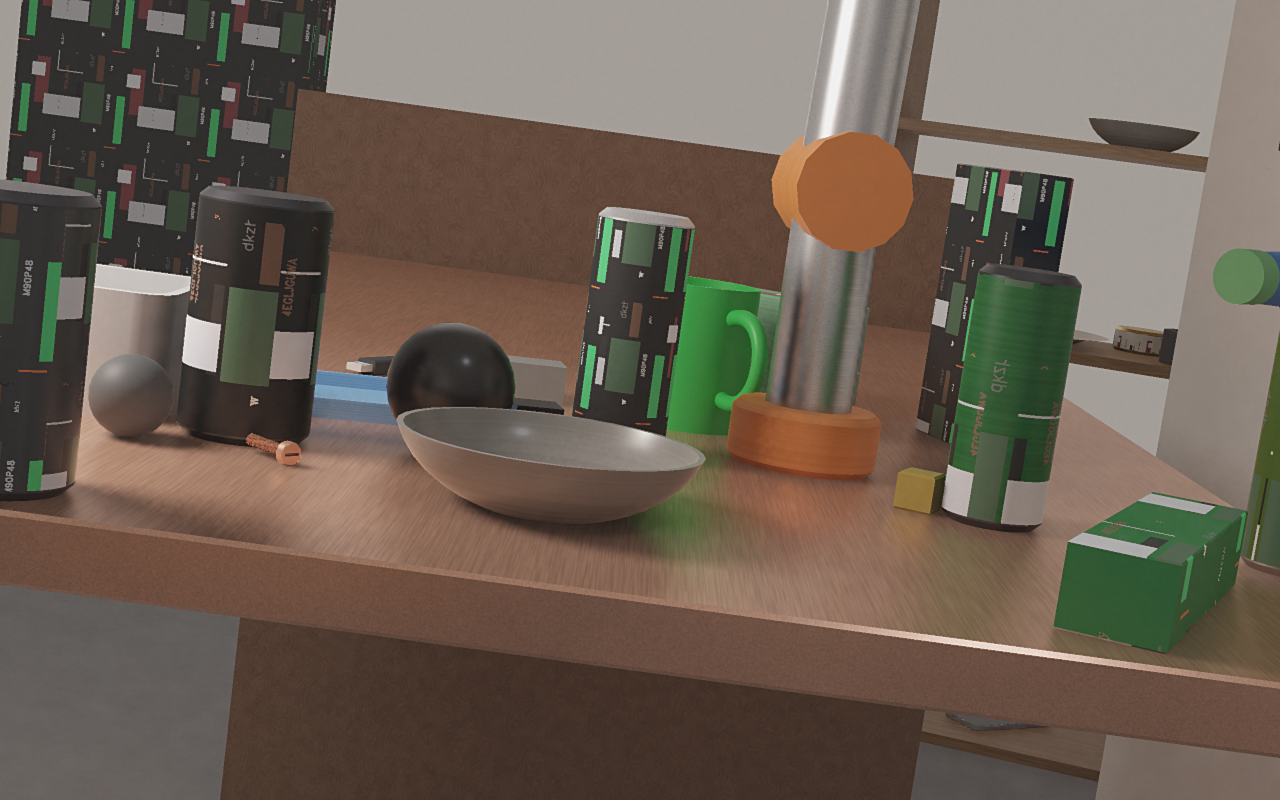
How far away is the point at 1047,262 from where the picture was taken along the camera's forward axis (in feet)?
4.02

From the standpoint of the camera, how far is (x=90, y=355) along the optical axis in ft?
3.10

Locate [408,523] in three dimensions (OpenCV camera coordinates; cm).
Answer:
(-9.8, 5.3, 81.0)

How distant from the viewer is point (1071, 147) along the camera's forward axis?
2698mm

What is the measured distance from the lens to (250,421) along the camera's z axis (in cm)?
92.5

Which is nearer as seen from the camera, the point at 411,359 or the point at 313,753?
the point at 411,359

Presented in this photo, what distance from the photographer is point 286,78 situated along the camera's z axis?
3.40 metres

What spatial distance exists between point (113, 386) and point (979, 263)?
1.965ft

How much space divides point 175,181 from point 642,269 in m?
2.58

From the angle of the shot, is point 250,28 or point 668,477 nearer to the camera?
point 668,477

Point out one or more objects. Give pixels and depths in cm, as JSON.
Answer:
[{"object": "can", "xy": [1010, 397], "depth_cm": 96.7}, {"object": "ball", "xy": [450, 371], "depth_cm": 95.7}]

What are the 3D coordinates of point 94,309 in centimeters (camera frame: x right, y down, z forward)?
(-27.0, -4.5, 94.3)

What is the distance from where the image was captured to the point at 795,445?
3.473 ft

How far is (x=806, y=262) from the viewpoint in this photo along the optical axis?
1067 mm

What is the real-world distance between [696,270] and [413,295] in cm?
45.5

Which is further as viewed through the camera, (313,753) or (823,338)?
(313,753)

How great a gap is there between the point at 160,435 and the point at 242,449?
4.2 cm

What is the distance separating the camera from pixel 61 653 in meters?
2.70
